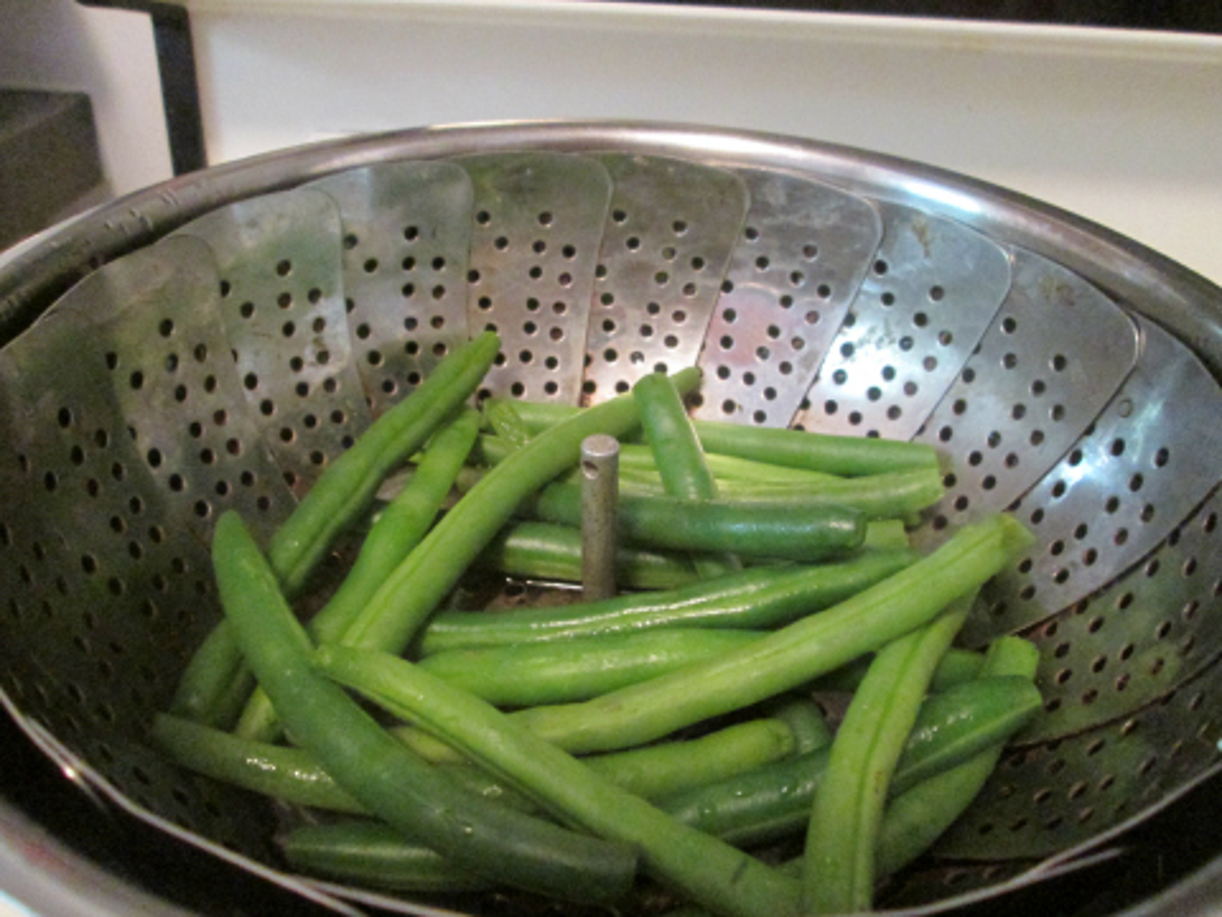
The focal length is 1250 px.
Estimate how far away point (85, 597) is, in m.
0.205
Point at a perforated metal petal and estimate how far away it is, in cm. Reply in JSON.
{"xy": [288, 324], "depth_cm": 25.2}
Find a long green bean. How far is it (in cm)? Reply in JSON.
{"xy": [790, 648], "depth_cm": 20.1}
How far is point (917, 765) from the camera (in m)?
0.197
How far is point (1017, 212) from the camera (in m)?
0.239
